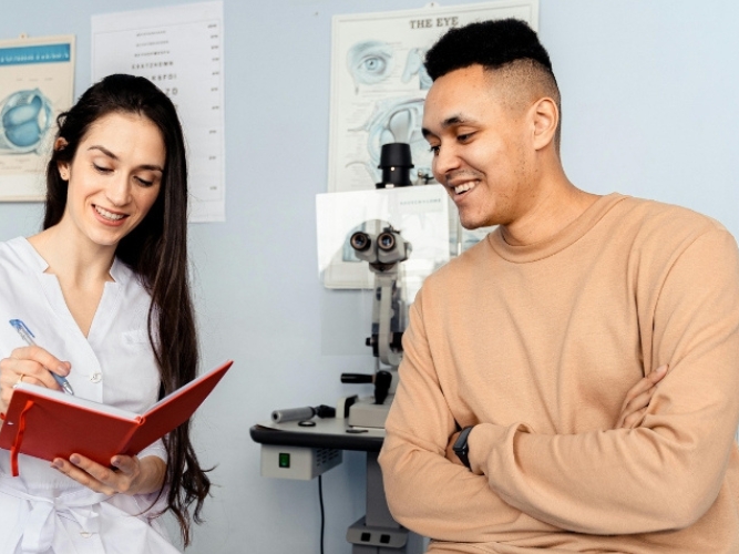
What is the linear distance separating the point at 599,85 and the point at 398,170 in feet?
2.05

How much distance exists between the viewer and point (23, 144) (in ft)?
9.76

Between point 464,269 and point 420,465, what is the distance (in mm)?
393

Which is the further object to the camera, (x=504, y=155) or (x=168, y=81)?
(x=168, y=81)

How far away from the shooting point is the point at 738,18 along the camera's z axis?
235 centimetres

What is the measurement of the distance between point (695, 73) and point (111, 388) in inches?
68.8

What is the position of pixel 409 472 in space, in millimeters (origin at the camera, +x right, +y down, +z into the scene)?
(67, 329, 1452)

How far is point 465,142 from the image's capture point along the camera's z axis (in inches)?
59.9

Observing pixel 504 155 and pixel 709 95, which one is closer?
pixel 504 155

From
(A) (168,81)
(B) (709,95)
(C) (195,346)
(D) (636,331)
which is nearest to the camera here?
(D) (636,331)

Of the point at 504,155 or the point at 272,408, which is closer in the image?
the point at 504,155

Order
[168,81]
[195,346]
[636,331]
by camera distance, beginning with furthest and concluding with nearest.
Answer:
[168,81]
[195,346]
[636,331]

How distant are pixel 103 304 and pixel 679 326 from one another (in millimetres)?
1023

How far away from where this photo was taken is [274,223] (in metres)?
2.72

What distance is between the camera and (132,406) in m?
1.61

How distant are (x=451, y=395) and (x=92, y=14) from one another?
6.82 ft

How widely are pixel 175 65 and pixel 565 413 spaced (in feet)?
6.34

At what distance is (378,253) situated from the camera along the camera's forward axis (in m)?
2.21

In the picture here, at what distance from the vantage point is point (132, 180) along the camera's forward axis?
1616 millimetres

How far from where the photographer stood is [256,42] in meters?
2.74

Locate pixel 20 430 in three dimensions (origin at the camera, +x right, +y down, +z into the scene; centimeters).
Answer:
(-49, 22, 119)

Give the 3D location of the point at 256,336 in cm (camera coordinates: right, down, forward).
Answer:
(-36, 19, 274)

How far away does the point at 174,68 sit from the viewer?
2.82 meters
